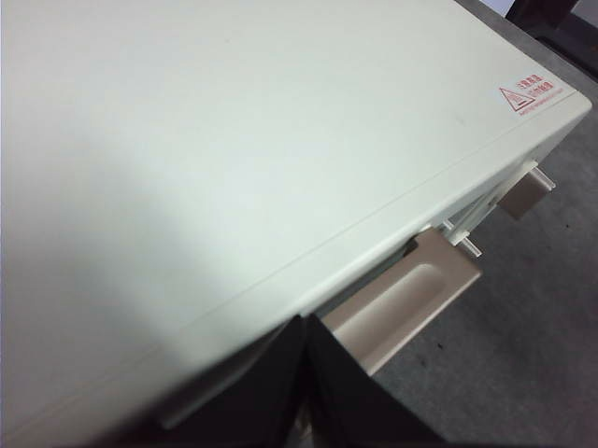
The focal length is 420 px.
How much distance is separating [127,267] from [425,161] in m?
0.113

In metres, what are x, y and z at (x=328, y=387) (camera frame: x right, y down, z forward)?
(0.004, 0.031, 0.081)

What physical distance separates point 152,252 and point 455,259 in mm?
107

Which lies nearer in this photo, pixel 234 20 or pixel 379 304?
pixel 379 304

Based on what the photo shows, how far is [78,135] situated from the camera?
5.41 inches

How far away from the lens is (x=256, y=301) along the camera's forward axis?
0.118 meters

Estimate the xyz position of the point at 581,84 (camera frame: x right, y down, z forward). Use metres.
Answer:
(0.465, -0.237, 0.718)

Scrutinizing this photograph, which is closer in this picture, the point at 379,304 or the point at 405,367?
the point at 379,304

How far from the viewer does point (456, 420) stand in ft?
1.065

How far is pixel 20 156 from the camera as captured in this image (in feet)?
0.425

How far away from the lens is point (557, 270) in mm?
444

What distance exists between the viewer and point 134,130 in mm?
143

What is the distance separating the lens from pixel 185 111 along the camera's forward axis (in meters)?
0.152

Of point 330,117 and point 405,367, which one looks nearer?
point 330,117

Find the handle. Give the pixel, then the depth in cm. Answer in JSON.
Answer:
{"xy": [411, 299], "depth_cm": 14.4}

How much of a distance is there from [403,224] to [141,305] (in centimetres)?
8.6

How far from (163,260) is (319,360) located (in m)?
0.054

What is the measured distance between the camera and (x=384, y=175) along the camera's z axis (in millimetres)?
156
